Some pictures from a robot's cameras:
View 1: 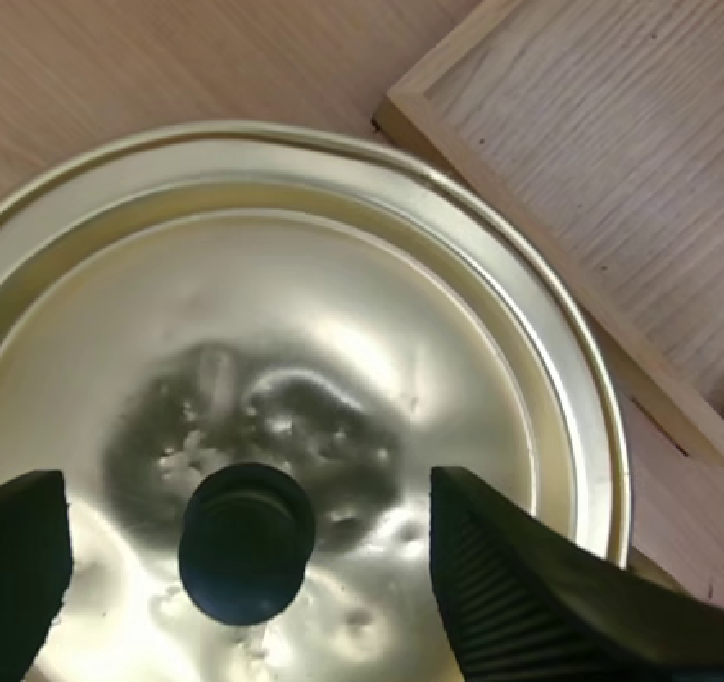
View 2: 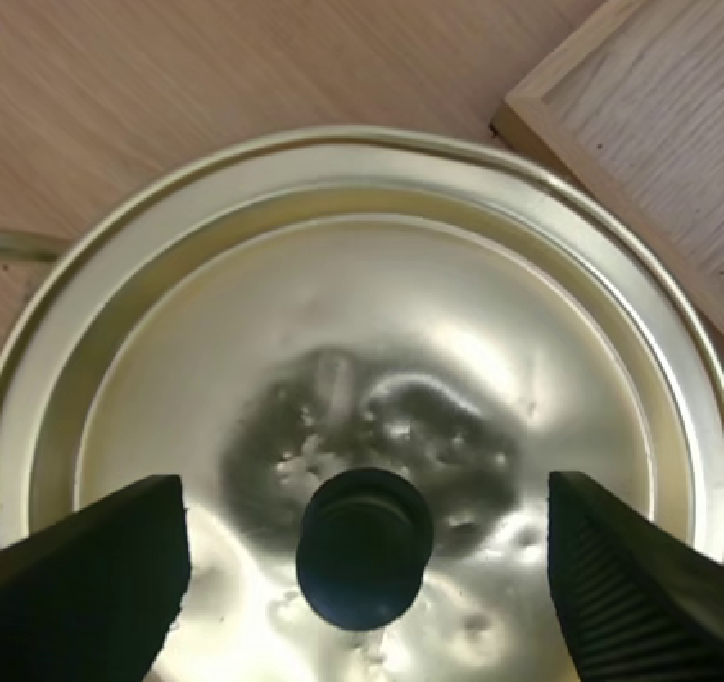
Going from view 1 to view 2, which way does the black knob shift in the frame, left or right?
right
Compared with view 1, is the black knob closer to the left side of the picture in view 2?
no
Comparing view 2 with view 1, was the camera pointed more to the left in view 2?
yes
